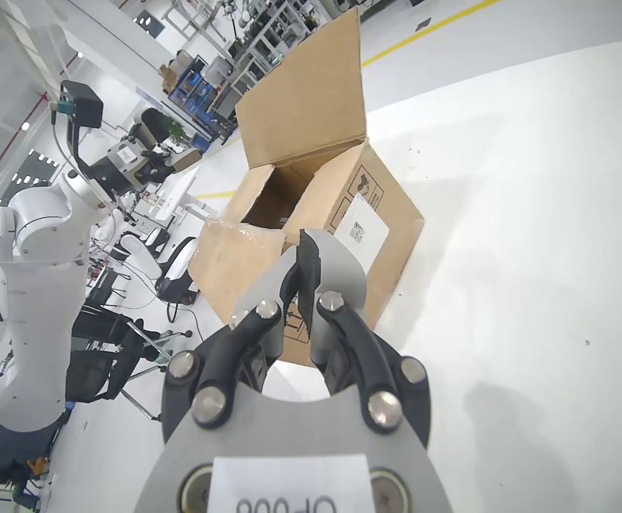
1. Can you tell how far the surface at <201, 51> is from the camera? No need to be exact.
488 centimeters
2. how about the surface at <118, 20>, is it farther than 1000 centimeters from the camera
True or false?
false
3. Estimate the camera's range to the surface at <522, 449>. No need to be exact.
16 centimeters
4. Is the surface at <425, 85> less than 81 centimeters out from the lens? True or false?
false
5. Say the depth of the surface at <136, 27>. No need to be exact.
454 centimeters
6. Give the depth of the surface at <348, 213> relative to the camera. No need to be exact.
24 centimeters
